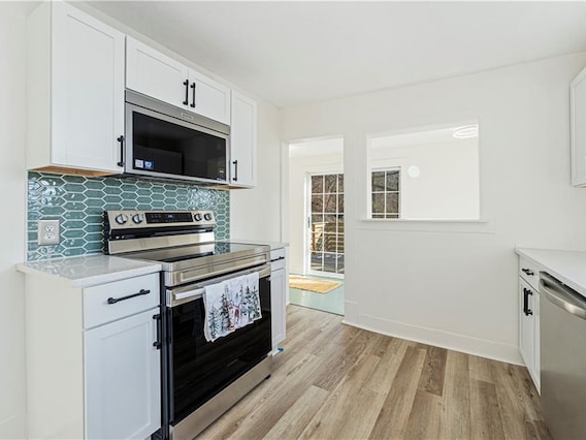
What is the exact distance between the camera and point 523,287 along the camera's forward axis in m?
2.23

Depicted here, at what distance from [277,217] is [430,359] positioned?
2087 mm

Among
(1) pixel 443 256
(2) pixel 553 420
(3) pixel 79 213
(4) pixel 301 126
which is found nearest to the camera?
(2) pixel 553 420

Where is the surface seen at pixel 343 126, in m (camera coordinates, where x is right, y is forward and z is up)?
(0.54, 3.25, 0.99)

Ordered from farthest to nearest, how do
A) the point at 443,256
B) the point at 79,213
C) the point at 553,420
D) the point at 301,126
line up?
the point at 301,126 → the point at 443,256 → the point at 79,213 → the point at 553,420

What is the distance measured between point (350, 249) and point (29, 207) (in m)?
2.57

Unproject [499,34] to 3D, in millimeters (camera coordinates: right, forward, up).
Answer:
(1398, 2027, 1251)

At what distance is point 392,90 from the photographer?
2.95 m

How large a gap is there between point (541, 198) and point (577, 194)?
217mm

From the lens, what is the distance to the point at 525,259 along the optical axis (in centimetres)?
217

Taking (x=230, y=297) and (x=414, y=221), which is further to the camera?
(x=414, y=221)

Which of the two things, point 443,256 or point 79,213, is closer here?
point 79,213

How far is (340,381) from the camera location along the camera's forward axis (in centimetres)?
217

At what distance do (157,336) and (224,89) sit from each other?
1.77 meters

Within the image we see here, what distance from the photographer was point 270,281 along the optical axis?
229 cm

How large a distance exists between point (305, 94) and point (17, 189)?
2.48m

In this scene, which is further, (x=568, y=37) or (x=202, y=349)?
(x=568, y=37)

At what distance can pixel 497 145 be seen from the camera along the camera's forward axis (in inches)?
98.2

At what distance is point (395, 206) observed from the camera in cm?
492

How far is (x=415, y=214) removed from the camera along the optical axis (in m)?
4.75

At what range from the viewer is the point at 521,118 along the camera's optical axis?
94.5 inches

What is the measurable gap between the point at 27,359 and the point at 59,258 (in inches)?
21.0

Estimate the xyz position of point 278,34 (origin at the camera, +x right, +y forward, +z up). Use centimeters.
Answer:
(-10, 209, 126)
